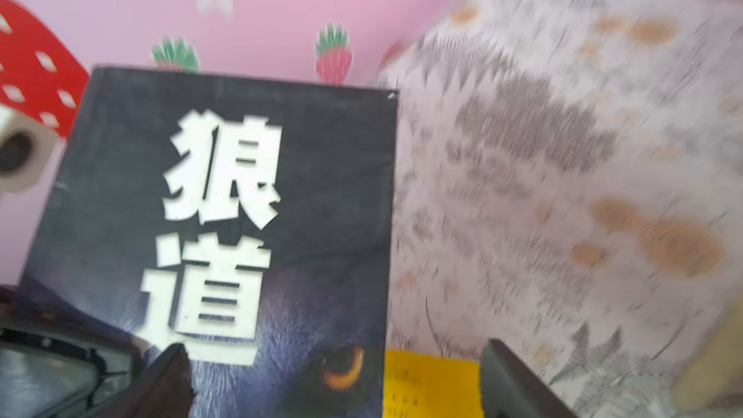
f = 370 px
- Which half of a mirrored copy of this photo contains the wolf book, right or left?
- right
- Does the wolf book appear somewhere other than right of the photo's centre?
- yes
